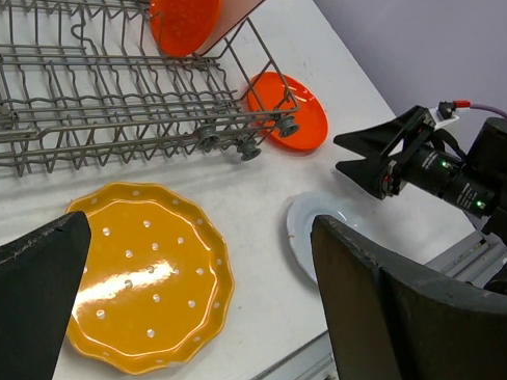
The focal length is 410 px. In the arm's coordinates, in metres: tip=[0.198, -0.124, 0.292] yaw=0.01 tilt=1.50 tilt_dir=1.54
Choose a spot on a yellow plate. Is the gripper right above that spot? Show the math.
Yellow plate: at (156, 287)
Where the gripper would land: (65, 358)
Error right in the picture ≈ 0.075 m
Error up in the picture ≈ 0.074 m
Picture right, in the arm's axes = (cos(yaw), sin(yaw)) = (cos(0.01), sin(0.01)) = (1.000, 0.010)
Picture up, in the arm's axes = (-sin(yaw), cos(yaw)) = (-0.010, 1.000)
Move = error right · picture right + error up · picture up = 0.075 · (1.000, 0.010) + 0.074 · (-0.010, 1.000) = (0.074, 0.075) m
Target = tip + move = (0.198, -0.124) + (0.074, 0.075) = (0.272, -0.049) m
Length of the move = √(0.074² + 0.075²) = 0.105 m
Lined up (within 0.02 m)? 0.105 ≥ 0.02, so no
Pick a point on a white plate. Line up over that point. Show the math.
White plate: at (309, 205)
Where the gripper would land: (65, 358)
Error right in the picture ≈ 0.279 m
Error up in the picture ≈ 0.218 m
Picture right, in the arm's axes = (cos(yaw), sin(yaw)) = (cos(0.01), sin(0.01)) = (1.000, 0.010)
Picture up, in the arm's axes = (-sin(yaw), cos(yaw)) = (-0.010, 1.000)
Move = error right · picture right + error up · picture up = 0.279 · (1.000, 0.010) + 0.218 · (-0.010, 1.000) = (0.277, 0.221) m
Target = tip + move = (0.198, -0.124) + (0.277, 0.221) = (0.475, 0.097) m
Length of the move = √(0.277² + 0.221²) = 0.354 m
Lined up before moving (within 0.02 m)? 0.354 ≥ 0.02, so no
